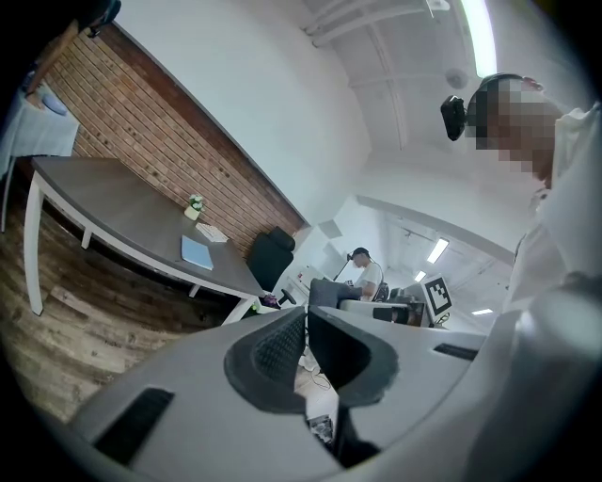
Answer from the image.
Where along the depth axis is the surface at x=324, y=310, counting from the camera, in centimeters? 10.0 centimeters
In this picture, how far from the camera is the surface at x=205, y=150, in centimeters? 87.6 centimeters
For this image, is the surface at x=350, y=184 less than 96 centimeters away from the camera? no
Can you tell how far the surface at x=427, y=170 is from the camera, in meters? 1.292 meters
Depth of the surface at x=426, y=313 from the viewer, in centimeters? 14.9 centimeters
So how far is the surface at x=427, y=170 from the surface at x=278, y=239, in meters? 1.974 meters
